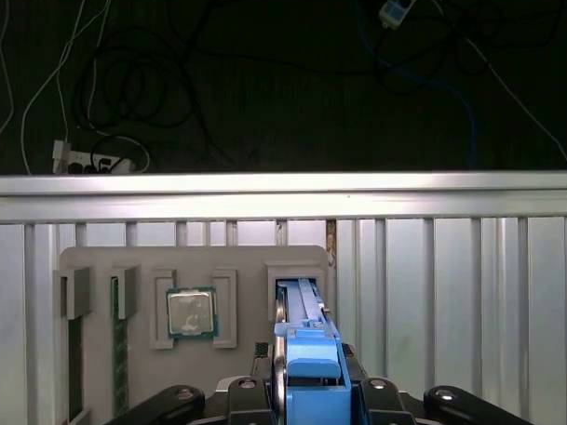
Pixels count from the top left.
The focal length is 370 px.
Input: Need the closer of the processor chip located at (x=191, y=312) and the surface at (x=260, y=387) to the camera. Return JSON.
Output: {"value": "surface at (x=260, y=387)"}
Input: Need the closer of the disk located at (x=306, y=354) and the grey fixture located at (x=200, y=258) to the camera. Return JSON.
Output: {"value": "disk"}
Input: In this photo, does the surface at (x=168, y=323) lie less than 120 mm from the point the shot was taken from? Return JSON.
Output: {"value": false}
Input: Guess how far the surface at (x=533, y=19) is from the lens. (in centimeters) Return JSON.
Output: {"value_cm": 114.1}
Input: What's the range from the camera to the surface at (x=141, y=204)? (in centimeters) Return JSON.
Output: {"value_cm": 29.0}
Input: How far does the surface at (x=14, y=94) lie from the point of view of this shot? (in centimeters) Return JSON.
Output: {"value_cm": 110.8}
